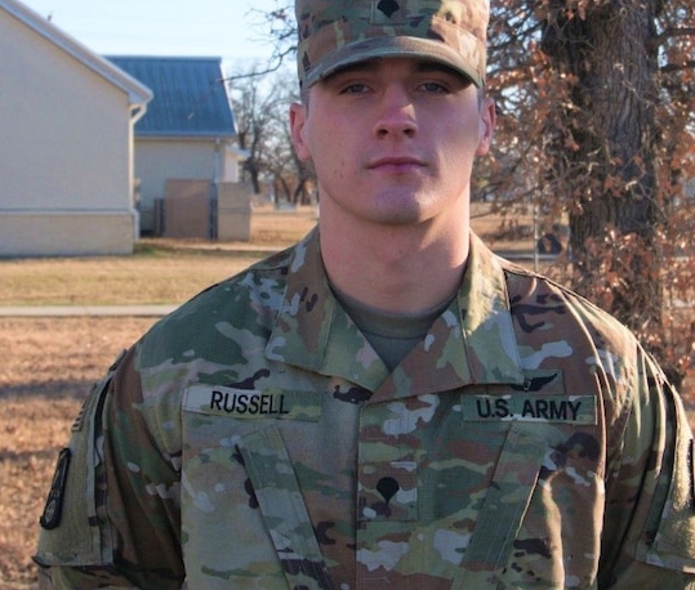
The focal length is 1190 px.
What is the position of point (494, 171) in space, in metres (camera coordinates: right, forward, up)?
(0.74, 5.96, 0.62)

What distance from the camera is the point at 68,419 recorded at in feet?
30.1

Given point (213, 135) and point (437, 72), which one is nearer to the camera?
point (437, 72)

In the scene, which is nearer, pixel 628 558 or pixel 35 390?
pixel 628 558

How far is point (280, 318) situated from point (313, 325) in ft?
0.26

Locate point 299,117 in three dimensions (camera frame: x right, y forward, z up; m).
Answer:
(-0.09, 2.29, 0.34)

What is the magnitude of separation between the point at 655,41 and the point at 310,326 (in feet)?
14.5

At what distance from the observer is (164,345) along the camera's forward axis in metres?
2.15

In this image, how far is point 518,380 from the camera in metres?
2.07

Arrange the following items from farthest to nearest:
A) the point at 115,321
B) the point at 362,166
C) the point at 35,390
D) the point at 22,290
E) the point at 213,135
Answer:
the point at 213,135
the point at 22,290
the point at 115,321
the point at 35,390
the point at 362,166

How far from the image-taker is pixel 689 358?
6.00 meters

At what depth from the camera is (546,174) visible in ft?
19.3

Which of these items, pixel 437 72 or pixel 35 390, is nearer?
pixel 437 72

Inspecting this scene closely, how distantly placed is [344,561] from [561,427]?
44 cm

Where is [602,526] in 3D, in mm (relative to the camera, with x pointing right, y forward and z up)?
(464, 2183, -421)

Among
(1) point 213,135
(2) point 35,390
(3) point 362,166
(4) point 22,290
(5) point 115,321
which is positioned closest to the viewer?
(3) point 362,166

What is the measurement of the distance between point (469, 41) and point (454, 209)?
311 mm

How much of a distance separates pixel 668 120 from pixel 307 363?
4428 millimetres

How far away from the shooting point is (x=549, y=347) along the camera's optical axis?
6.99ft

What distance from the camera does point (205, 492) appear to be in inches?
81.6

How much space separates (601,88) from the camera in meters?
5.88

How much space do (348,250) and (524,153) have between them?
3866 millimetres

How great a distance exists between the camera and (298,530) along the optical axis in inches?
80.3
